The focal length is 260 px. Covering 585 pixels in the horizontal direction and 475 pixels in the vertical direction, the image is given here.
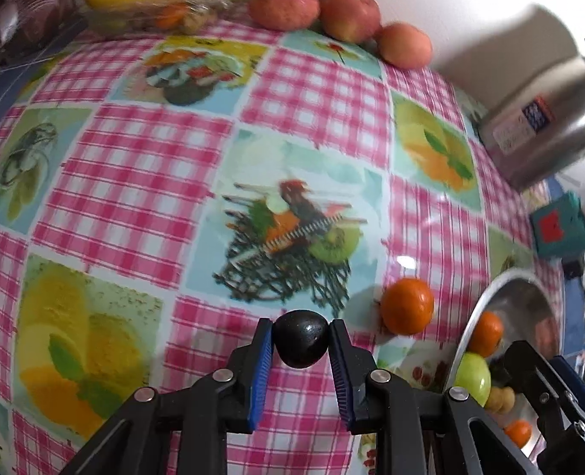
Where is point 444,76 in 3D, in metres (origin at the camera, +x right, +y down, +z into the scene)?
(0.230, -0.256, 0.299)

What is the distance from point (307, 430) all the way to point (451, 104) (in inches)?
15.41

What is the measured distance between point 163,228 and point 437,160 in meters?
0.235

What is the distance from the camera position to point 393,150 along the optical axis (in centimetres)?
20.2

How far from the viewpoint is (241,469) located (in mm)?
105

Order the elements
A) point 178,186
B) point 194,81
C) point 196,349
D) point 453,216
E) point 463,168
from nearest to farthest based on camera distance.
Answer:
point 196,349, point 178,186, point 194,81, point 453,216, point 463,168

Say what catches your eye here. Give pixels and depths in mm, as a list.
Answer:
- tablecloth (144, 161): 150 mm

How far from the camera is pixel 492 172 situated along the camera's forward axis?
0.818ft

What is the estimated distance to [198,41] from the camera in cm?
20.1

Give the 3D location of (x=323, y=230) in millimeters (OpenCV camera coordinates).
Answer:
(19, -4, 164)

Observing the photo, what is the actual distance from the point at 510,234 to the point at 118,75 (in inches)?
17.05

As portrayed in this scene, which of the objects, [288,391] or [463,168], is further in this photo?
[463,168]

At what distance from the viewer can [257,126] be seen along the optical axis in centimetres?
17.7

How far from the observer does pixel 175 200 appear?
0.148 metres

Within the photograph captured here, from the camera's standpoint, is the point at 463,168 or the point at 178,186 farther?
the point at 463,168

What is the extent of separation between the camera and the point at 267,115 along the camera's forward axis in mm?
182

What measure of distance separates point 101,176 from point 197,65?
0.418 feet

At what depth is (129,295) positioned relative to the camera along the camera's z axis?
0.125 meters
